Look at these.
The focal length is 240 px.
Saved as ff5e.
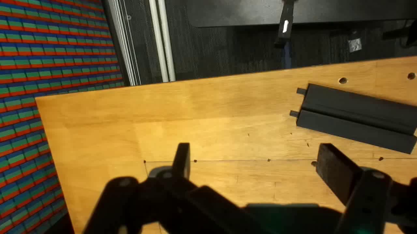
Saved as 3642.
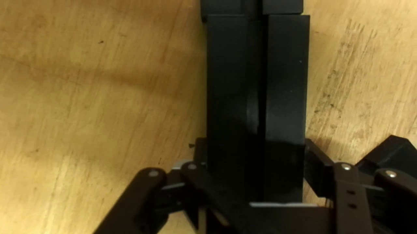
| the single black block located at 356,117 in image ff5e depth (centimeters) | 34.1 |
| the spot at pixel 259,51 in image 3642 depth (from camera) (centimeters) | 15.2 |
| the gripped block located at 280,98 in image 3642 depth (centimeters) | 14.6 |
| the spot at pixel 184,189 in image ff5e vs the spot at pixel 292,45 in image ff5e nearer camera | spot at pixel 184,189 in image ff5e |
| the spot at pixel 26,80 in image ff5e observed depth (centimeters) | 80.0 |
